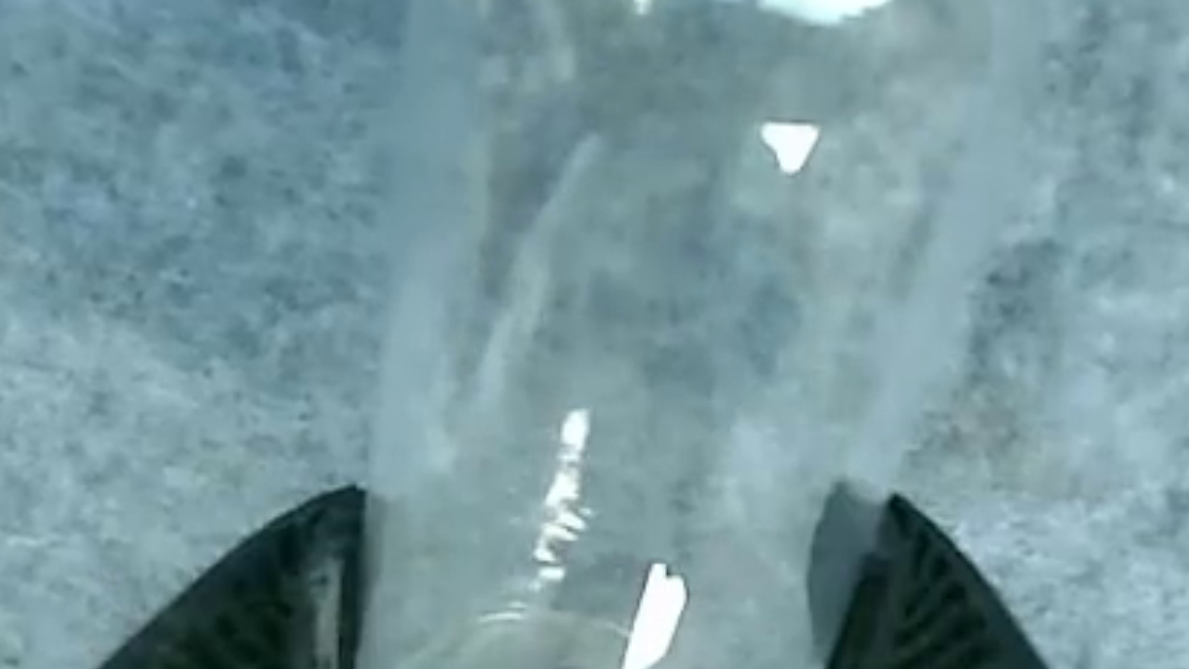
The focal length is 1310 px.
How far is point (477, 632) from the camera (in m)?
0.14
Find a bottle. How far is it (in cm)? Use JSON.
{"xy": [723, 42], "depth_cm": 11.2}
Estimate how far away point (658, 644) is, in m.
0.14
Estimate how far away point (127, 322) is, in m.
0.13
